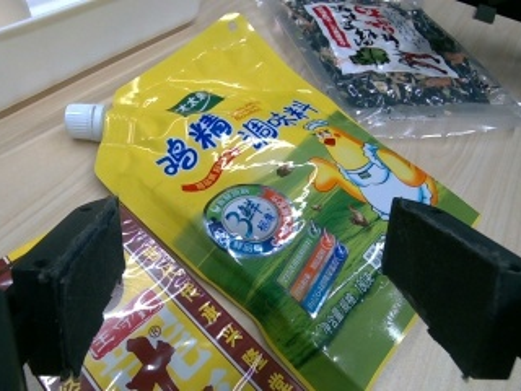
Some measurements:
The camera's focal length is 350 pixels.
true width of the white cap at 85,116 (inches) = 0.8
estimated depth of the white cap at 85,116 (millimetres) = 192
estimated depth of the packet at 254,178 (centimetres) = 17.7
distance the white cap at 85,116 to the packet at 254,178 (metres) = 0.098
